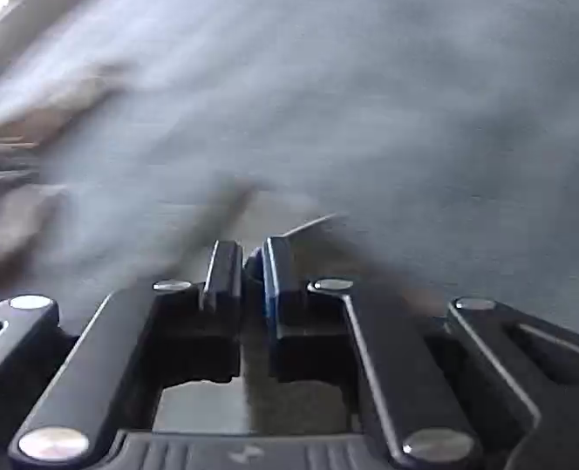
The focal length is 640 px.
camera depth of the spot at 49,271 (inches):
19
viewer distance to the spot at 271,111 (inches):
17
the spot at 57,343 depth (from camera) (inches):
3
the spot at 266,173 depth estimate (inches):
15
distance camera to the spot at 472,71 (inches):
13
the spot at 168,62 distance from viewpoint (inches):
26
